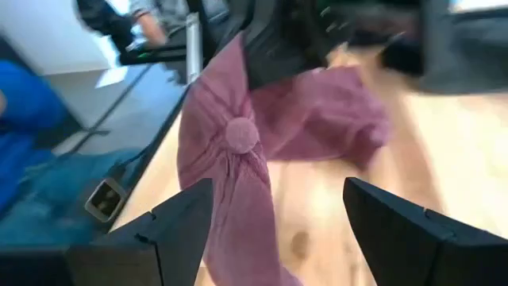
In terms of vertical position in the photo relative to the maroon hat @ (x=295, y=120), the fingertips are further down.
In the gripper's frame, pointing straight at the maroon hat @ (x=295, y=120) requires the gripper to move down.
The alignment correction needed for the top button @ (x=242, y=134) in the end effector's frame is 2 centimeters to the left and 1 centimeter up.
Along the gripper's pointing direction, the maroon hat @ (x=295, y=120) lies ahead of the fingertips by 25 centimeters.
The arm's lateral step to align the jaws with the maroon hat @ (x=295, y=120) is 4 centimeters to the right.
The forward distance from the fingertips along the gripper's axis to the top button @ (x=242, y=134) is 4 centimeters.
